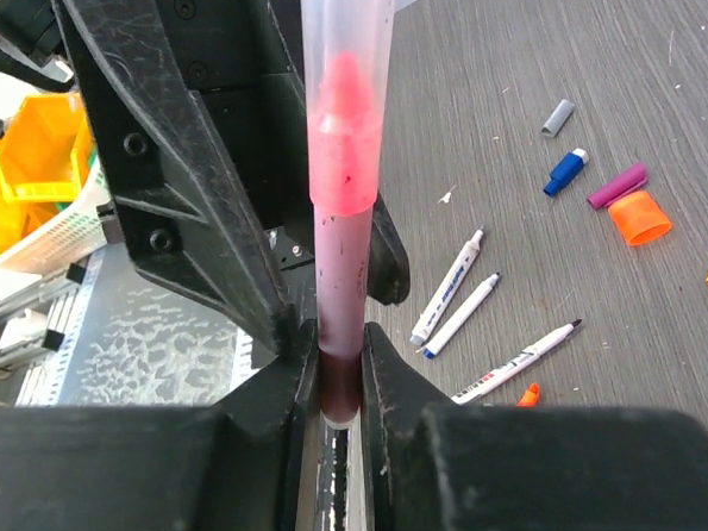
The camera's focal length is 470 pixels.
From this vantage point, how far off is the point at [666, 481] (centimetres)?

3.1 centimetres

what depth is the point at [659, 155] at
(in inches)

13.2 inches

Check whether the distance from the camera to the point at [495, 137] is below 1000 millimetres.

yes

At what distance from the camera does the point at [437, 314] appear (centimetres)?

36.8 centimetres

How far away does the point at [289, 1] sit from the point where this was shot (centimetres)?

13.8 centimetres

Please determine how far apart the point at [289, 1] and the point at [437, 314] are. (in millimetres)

272 millimetres

